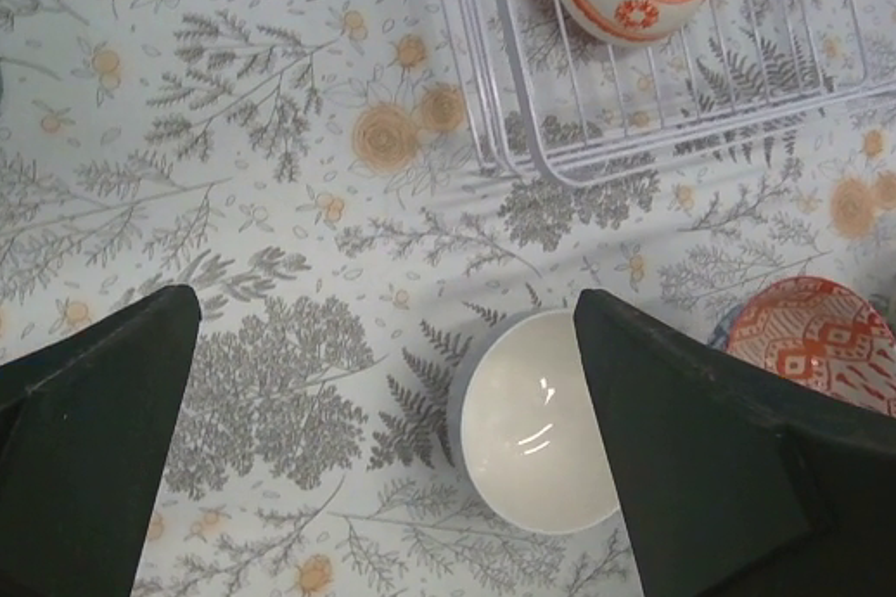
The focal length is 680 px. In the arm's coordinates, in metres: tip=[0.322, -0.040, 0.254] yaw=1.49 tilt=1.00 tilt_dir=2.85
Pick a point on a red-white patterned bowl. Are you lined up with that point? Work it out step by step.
Red-white patterned bowl: at (806, 329)
Going straight down, the gripper lands at: (256, 288)
Error right in the picture ≈ 0.303 m
Error up in the picture ≈ -0.023 m
Picture right, in the arm's axes = (cos(yaw), sin(yaw)) = (cos(1.49), sin(1.49)) = (0.081, 0.997)
Picture up, in the arm's axes = (-sin(yaw), cos(yaw)) = (-0.997, 0.081)
Move = error right · picture right + error up · picture up = 0.303 · (0.081, 0.997) + (-0.023) · (-0.997, 0.081) = (0.047, 0.300) m
New position = tip + move = (0.322, -0.040) + (0.047, 0.300) = (0.369, 0.260) m
Length of the move = √(0.047² + 0.300²) = 0.304 m
Lined up (within 0.02 m)? 0.304 ≥ 0.02, so no
